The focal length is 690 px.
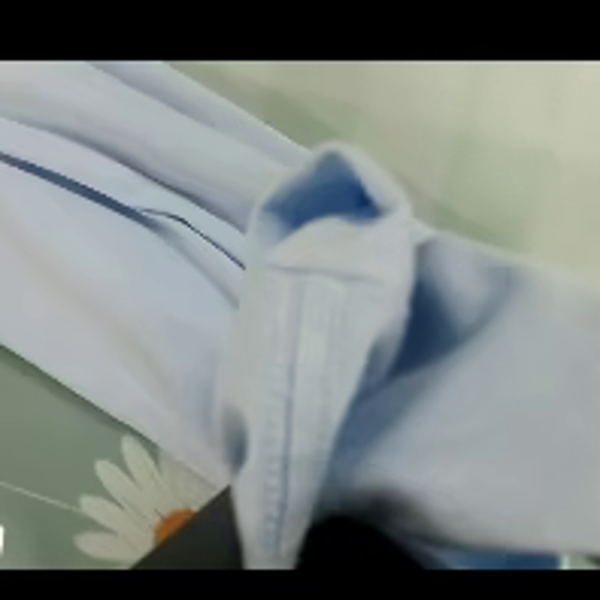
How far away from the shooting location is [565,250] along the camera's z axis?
296mm

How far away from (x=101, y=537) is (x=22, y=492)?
4.8 centimetres

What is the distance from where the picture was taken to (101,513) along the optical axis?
1.136ft

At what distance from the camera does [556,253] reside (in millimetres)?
297

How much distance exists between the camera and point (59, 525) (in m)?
0.351

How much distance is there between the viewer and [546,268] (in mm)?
295

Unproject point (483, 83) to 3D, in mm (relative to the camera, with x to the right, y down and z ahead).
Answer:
(74, -87, 292)

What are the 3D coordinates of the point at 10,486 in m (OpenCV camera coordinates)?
(-0.151, 0.097, 0.351)

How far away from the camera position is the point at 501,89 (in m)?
0.291

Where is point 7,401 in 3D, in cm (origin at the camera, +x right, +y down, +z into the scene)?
(-14.7, 5.1, 34.0)

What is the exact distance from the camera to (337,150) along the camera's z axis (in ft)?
0.987

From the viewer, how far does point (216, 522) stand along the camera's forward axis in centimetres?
14.9

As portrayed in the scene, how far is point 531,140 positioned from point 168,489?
0.753 feet

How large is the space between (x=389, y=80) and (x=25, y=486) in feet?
0.870

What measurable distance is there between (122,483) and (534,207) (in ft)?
0.762

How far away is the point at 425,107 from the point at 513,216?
0.058 m

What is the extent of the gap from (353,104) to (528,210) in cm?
8.5

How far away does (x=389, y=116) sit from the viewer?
0.981ft
